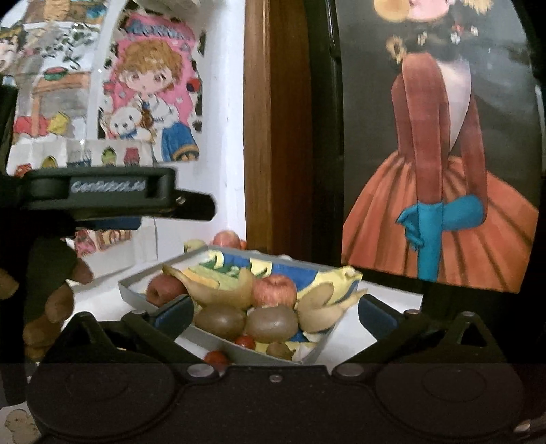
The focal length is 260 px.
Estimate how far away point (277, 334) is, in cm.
28.7
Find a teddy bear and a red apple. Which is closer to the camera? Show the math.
Teddy bear: at (126, 127), depth ~ 40.9 cm
Red apple: at (273, 290), depth ~ 34.6 cm
Compare the depths: 34.6 < 40.9
Closer to the camera: red apple
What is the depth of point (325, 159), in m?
0.721
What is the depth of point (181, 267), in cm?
52.0
